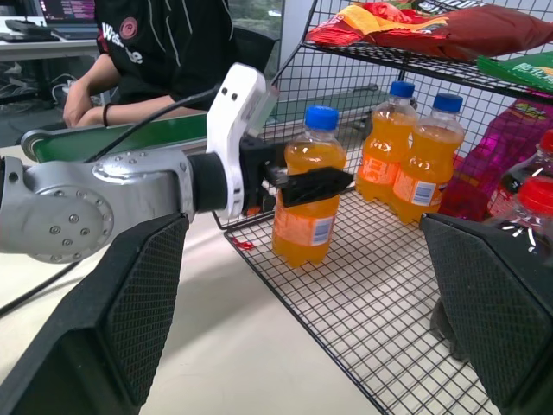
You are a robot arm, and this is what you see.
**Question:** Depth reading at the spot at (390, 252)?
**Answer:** Its depth is about 39.3 centimetres.

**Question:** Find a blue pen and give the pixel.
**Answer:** I don't see the blue pen anywhere in the frame.

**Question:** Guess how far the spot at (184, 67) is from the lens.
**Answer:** 83.4 centimetres or so.

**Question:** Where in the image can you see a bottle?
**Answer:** (304, 227)

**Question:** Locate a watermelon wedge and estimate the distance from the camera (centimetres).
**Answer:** I don't see any watermelon wedge in this image.

